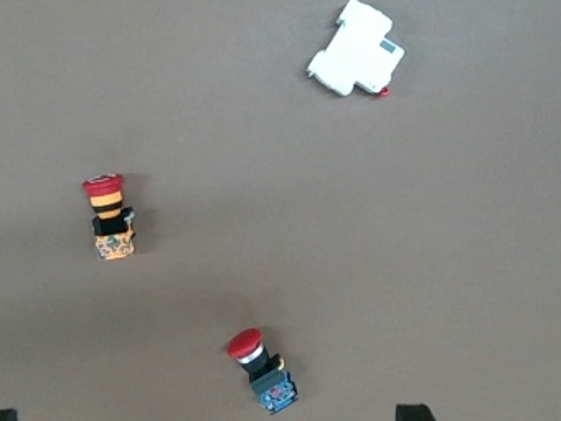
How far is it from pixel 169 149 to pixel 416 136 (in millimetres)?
237

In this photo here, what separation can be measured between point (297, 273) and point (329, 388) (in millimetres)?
124

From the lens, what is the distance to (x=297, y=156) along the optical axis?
0.613 metres

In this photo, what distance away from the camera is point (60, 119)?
23.68 inches

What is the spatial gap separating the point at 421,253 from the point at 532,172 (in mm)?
130

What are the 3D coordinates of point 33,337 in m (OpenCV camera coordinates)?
(-0.249, 0.128, 0.636)

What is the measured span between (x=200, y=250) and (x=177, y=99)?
147 millimetres

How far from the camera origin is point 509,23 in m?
0.597

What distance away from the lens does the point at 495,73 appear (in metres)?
0.605

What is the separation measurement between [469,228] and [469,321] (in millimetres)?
93

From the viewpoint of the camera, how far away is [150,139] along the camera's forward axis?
1.990 feet

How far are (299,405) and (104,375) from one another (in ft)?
0.653

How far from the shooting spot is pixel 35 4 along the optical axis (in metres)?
0.584

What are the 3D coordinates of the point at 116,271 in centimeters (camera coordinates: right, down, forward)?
(-16.3, 6.0, 62.6)

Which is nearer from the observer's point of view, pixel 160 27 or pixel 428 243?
pixel 160 27

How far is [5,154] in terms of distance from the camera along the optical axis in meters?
0.605

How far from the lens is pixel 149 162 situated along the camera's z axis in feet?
2.002

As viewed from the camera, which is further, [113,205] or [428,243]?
[428,243]

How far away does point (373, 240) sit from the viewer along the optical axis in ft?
2.060

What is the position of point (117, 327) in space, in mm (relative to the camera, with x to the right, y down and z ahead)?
(-163, 117, 636)
